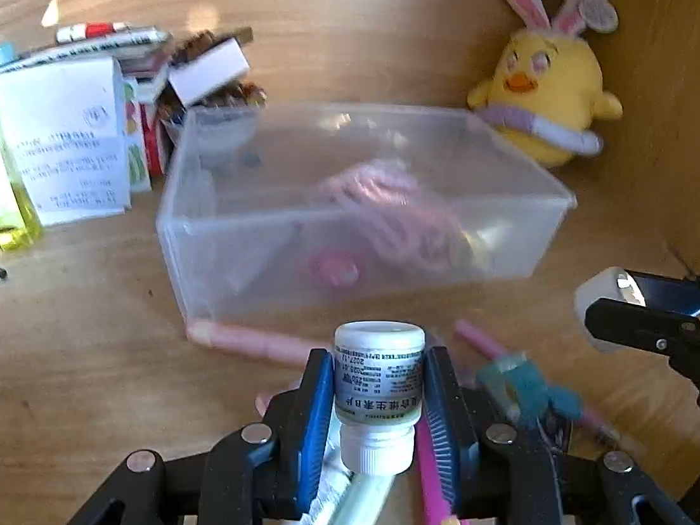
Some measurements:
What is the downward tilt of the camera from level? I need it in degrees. approx. 41°
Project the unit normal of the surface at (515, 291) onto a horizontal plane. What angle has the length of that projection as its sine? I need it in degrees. approx. 0°
